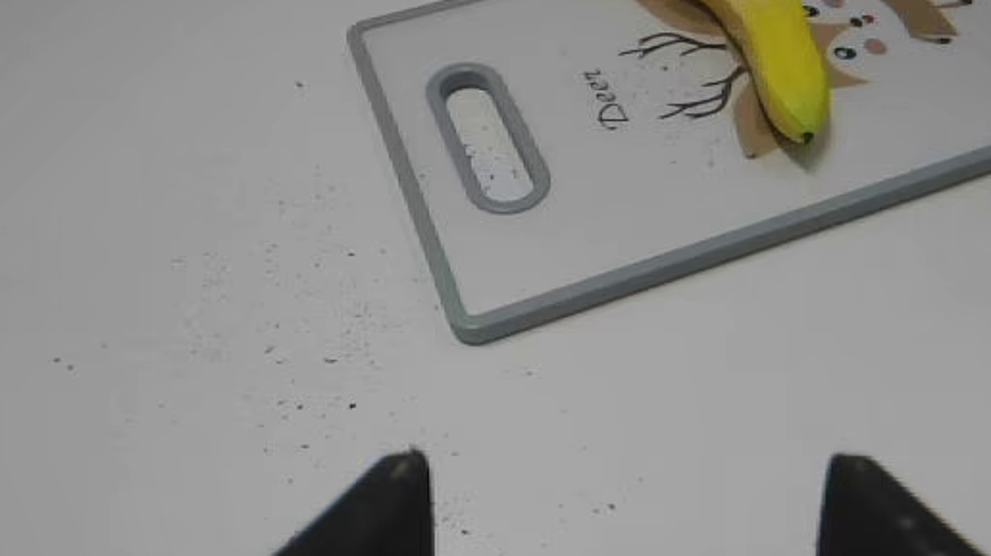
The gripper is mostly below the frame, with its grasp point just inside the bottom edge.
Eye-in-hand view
In this camera frame, is the deer drawing above or below where the gripper is pointing, i.e. should it move up or down? Answer: Up
left or right for the deer drawing Answer: Right
How far does the hand need to go straight ahead to be even with the deer drawing? I need it in cm. Answer: 42.0 cm
